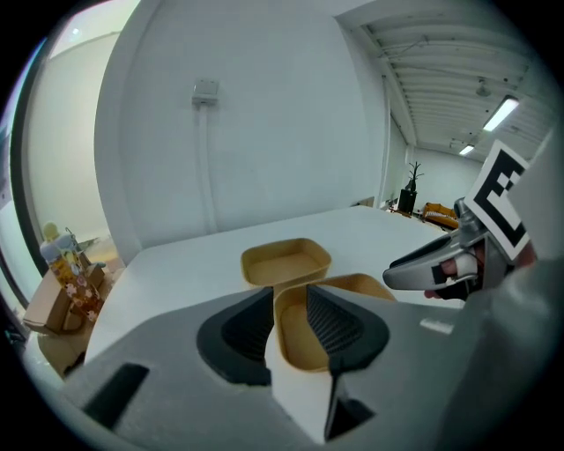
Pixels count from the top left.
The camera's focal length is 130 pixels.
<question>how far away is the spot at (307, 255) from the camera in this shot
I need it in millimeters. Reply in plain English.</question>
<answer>Relative to the camera, the spot at (307, 255) sits at a depth of 313 mm.</answer>
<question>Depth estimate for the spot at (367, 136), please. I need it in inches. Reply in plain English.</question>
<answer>The z-distance from the camera to the spot at (367, 136) is 35.9 in.</answer>
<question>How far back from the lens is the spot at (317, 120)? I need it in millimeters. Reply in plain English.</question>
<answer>The camera is separated from the spot at (317, 120) by 580 mm.</answer>
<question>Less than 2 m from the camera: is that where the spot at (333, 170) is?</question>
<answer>yes</answer>
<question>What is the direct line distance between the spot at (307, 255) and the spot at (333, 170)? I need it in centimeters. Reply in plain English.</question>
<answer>The Euclidean distance from the spot at (307, 255) to the spot at (333, 170) measures 64.3 cm.</answer>
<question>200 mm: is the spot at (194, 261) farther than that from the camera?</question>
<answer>yes</answer>
